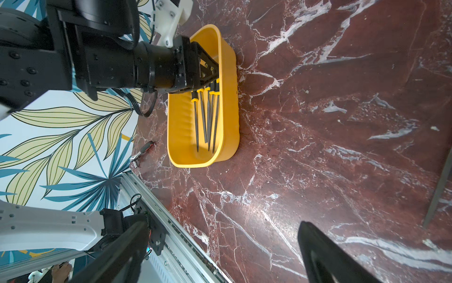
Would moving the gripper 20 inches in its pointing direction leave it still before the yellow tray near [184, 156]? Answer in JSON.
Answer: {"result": false}
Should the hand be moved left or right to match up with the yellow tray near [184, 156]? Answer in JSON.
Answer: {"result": "left"}
